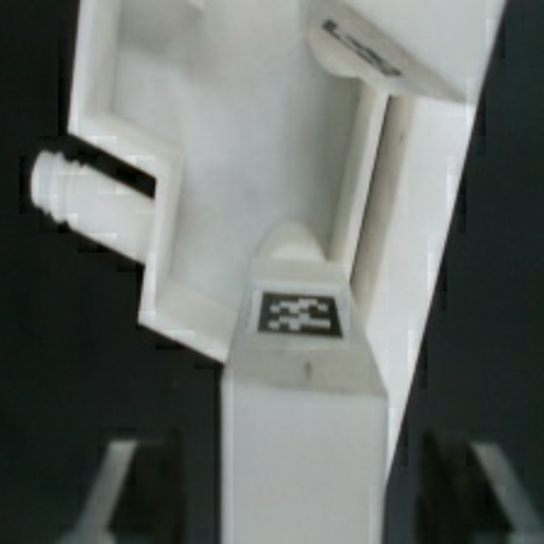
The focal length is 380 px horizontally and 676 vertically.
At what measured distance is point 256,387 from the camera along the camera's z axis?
0.07 metres

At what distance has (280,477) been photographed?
0.235ft

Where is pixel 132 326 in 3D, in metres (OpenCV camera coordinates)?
(-0.063, 0.015, 0.168)

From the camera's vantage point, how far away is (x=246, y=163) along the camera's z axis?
15.6cm

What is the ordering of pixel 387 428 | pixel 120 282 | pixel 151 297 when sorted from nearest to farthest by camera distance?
pixel 387 428, pixel 151 297, pixel 120 282

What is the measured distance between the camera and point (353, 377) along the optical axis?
7.5cm

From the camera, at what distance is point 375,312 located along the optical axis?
0.14 meters

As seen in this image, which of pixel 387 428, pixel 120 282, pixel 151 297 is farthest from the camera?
pixel 120 282

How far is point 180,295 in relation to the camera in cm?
15.6

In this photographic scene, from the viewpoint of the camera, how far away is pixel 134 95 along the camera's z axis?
5.97 inches

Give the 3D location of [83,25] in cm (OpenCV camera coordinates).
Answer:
(-6.2, -4.4, 12.4)

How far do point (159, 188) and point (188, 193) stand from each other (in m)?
0.03

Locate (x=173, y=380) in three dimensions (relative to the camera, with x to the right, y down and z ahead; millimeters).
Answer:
(-46, 28, 172)

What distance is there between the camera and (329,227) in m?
0.16

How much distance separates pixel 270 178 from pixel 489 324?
0.338ft

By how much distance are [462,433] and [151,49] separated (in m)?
0.16

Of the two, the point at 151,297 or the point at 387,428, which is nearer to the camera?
the point at 387,428

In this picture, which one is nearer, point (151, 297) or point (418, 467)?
point (151, 297)

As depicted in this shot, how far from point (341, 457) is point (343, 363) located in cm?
1.2

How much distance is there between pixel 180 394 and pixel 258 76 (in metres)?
0.09

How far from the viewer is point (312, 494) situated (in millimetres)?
72

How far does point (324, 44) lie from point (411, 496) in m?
0.13

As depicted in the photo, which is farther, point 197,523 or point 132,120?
point 197,523
